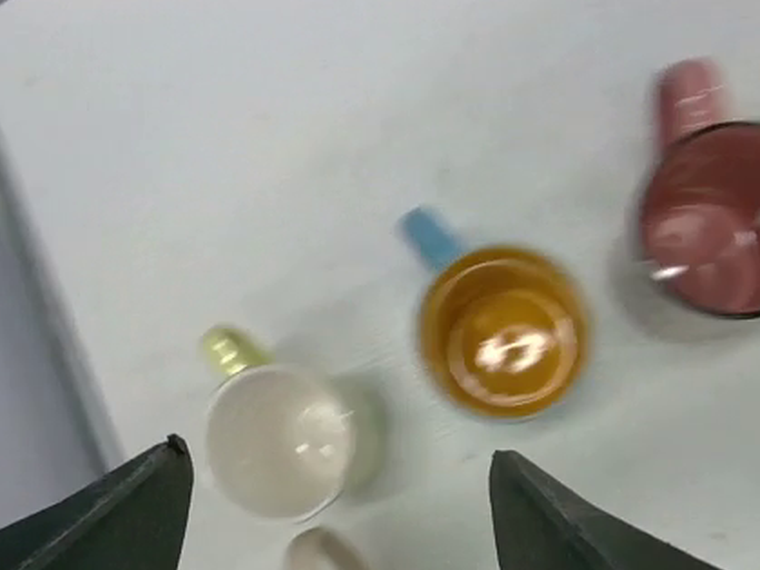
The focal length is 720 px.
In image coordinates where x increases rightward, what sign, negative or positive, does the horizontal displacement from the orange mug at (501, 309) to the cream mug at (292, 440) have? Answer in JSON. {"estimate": "negative"}
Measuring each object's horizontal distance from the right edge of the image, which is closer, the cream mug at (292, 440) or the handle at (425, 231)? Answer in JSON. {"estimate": "the handle"}
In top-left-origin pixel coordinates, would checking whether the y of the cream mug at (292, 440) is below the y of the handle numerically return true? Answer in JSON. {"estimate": "no"}
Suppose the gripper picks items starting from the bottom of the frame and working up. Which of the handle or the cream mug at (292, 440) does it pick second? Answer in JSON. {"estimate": "the handle"}
